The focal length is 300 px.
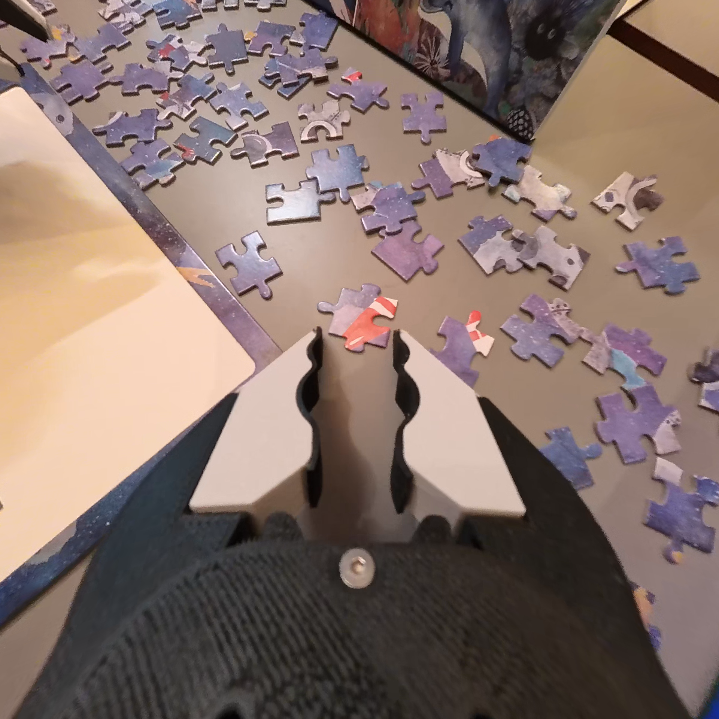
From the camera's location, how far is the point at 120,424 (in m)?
0.146

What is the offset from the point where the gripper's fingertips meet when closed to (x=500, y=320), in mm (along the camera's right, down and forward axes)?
(74, -6, 6)

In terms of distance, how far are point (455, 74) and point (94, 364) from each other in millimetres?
269

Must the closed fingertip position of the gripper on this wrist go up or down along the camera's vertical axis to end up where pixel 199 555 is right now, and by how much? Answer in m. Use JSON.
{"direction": "down", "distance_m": 0.050}

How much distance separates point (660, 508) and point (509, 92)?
230 mm

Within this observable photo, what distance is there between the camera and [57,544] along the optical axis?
0.132 m

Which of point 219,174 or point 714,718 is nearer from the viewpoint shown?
point 714,718

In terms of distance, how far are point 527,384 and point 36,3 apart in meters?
0.438

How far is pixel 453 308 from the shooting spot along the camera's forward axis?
161 millimetres

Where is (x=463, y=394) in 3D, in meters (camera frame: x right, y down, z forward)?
(0.032, 0.011, 0.094)

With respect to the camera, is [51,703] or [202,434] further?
[202,434]

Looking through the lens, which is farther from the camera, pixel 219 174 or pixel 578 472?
pixel 219 174

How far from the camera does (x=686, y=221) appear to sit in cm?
17.1

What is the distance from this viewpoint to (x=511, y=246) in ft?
0.550

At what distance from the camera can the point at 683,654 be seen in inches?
4.67

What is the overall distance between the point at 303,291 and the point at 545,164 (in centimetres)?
16.5

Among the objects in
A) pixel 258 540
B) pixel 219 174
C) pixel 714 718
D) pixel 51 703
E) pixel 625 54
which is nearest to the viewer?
pixel 51 703

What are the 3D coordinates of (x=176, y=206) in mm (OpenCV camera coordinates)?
(-109, -91, 180)

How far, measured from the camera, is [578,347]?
0.153m

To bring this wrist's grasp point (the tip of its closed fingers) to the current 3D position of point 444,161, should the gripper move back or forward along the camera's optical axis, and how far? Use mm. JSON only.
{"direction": "forward", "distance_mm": 31}

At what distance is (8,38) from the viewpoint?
218 millimetres

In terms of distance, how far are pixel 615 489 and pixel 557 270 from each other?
11.0 centimetres

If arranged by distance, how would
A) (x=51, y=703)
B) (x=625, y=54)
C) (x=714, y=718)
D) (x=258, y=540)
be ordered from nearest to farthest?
(x=51, y=703) < (x=258, y=540) < (x=714, y=718) < (x=625, y=54)

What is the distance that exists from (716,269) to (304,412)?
231 mm

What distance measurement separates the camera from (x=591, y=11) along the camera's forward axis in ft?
0.463

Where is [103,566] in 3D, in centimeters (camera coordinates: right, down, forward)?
(-4.5, 3.7, 5.3)

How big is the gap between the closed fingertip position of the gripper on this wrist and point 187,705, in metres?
0.130
